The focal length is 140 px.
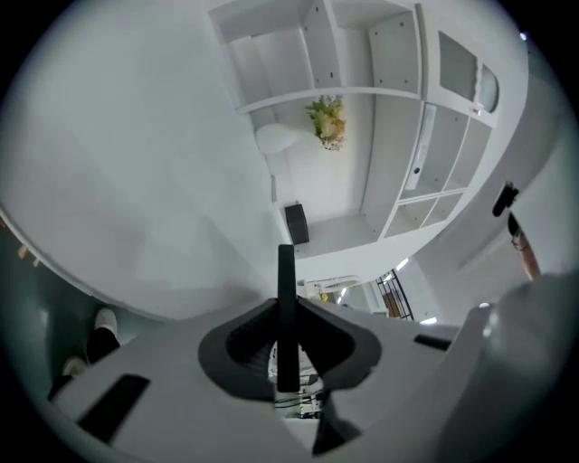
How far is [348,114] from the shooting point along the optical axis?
1.401 ft

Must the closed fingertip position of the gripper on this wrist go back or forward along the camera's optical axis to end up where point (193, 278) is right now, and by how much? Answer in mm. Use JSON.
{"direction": "back", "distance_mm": 22}

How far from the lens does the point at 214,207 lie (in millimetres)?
137

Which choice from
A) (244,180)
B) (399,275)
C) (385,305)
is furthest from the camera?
(399,275)

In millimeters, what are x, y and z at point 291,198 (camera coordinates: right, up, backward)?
(14, 175, -721)

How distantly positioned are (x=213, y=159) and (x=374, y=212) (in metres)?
0.780

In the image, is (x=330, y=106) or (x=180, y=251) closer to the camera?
(x=180, y=251)

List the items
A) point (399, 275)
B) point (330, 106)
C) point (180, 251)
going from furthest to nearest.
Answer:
point (399, 275) > point (330, 106) > point (180, 251)

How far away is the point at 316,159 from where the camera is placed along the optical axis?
575mm

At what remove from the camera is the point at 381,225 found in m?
0.642

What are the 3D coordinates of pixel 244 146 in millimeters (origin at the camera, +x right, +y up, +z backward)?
(-102, 195, -276)

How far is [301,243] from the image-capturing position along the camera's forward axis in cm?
82.5

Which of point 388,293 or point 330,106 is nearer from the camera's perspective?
point 330,106

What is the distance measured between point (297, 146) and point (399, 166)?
16.44 inches

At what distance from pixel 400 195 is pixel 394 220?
370 millimetres

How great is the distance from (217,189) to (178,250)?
0.091 m

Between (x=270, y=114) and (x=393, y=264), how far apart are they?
238.7 cm

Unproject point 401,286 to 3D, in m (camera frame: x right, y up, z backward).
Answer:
(3.685, -1.824, -3.563)

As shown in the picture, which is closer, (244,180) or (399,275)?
(244,180)

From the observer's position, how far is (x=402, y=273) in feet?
13.015

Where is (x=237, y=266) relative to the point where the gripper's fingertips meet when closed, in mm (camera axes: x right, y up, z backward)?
(-72, 9, -51)

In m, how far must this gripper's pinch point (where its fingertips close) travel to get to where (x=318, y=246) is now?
0.698

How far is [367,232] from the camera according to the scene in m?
0.762

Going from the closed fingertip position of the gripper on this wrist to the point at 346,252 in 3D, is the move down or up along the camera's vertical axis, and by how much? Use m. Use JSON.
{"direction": "down", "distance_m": 0.077}

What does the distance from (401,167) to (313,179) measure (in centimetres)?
39.3

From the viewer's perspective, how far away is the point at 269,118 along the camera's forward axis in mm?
418

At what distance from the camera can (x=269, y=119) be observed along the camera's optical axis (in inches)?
16.64
